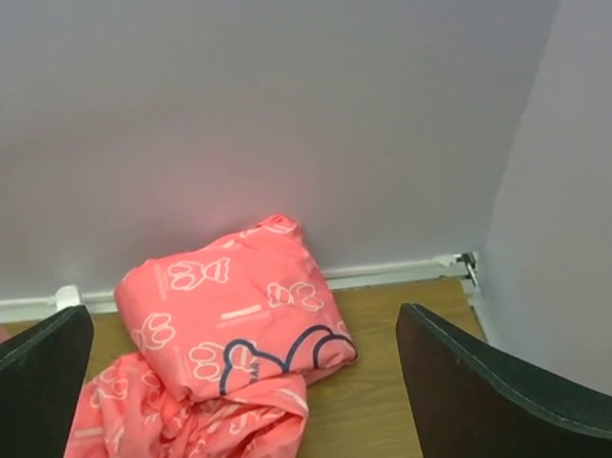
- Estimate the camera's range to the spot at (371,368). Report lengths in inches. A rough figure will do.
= 24
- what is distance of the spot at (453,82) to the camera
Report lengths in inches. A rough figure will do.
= 22
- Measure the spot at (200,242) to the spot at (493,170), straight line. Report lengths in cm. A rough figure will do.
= 35
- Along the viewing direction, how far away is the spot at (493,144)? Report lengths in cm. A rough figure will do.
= 61
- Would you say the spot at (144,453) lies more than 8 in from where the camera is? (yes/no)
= yes
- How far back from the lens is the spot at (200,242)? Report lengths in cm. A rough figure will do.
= 66
